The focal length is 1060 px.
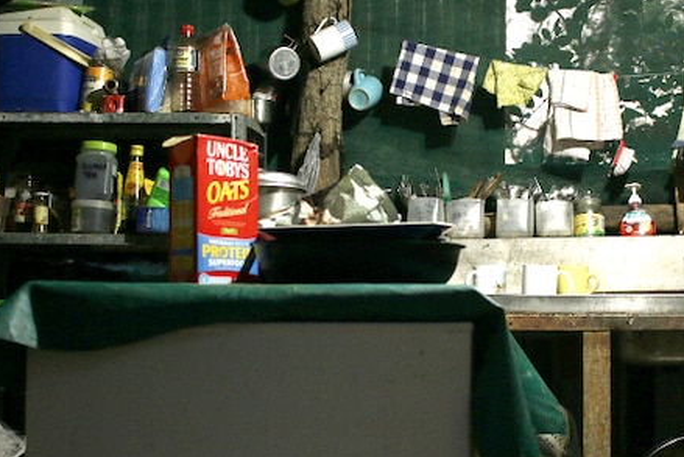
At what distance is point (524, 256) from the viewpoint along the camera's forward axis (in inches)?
158

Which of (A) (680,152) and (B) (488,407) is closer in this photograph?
(B) (488,407)

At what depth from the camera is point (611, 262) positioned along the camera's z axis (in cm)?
395

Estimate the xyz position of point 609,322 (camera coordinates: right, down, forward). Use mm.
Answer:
(853, 299, 3301)

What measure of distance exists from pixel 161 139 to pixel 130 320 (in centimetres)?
270

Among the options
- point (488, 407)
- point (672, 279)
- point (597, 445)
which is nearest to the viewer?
point (488, 407)

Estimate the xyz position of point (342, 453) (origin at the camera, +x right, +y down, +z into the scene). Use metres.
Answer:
(0.00, 0.33, 1.58)

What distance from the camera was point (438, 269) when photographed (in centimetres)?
177

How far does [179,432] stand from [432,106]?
9.06ft

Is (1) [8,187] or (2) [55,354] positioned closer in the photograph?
(2) [55,354]

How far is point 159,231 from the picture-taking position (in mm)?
3830

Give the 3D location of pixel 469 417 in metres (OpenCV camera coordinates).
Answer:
(0.19, 0.28, 1.56)

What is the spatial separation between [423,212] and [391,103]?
1.76 feet

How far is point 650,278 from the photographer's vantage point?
3913mm

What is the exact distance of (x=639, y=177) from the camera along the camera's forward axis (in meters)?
4.14

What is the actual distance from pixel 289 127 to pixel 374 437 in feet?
9.31

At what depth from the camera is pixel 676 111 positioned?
4.13 metres

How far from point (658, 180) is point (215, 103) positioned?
5.75 ft

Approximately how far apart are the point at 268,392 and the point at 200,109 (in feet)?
8.31

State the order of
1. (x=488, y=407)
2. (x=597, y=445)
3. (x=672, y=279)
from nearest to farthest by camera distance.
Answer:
(x=488, y=407)
(x=597, y=445)
(x=672, y=279)

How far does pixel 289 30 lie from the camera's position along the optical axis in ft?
14.4

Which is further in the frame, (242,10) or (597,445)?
(242,10)

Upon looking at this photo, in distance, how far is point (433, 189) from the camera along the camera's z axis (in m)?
4.19
